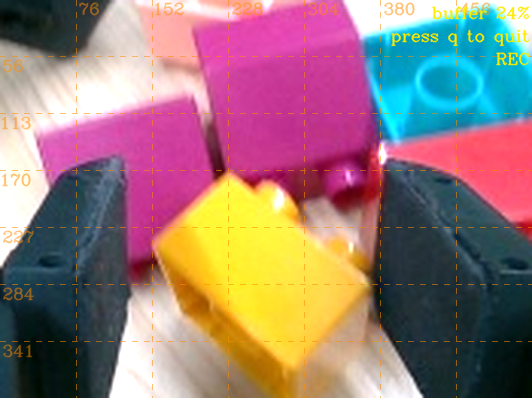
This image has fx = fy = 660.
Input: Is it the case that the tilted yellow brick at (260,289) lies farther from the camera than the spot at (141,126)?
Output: Nope.
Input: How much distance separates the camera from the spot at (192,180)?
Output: 128mm.
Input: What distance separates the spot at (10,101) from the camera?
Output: 170mm.
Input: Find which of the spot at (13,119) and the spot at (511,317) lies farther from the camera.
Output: The spot at (13,119).
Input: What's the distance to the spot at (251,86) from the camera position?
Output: 129mm.
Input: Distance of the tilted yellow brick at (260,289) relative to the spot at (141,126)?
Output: 42mm.
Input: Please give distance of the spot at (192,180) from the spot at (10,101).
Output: 72mm.
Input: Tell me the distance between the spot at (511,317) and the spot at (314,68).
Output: 71mm.
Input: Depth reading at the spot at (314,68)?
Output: 130mm.
